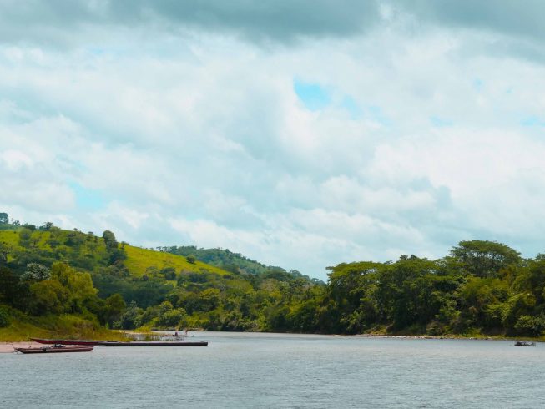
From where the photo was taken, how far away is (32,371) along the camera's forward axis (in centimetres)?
7350

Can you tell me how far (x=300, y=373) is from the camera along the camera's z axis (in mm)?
76278

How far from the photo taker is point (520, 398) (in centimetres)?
5578

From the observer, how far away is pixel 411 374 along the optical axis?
75.1 meters

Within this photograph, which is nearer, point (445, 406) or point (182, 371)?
point (445, 406)

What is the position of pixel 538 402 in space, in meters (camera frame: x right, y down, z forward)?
(21.04, 15.65, 53.27)

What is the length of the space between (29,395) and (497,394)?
129ft

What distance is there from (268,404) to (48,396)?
59.2ft

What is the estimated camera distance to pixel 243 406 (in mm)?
50539

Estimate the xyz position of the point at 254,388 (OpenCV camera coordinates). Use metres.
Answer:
(-1.66, 16.66, 61.44)

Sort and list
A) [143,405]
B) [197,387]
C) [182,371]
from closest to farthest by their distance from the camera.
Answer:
[143,405] < [197,387] < [182,371]

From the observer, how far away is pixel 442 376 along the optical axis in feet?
241

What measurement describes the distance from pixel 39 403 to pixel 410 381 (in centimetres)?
3543

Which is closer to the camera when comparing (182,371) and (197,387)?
(197,387)

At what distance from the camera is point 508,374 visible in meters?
75.0

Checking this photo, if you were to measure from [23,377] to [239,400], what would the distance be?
25638 millimetres

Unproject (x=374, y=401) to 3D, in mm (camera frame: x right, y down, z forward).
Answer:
(8127, 15671, 53987)

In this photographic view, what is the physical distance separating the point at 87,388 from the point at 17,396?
735 centimetres

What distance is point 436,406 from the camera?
51.3 metres

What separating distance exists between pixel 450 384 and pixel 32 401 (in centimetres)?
3816

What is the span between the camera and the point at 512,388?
205 feet

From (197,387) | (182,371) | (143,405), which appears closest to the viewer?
(143,405)
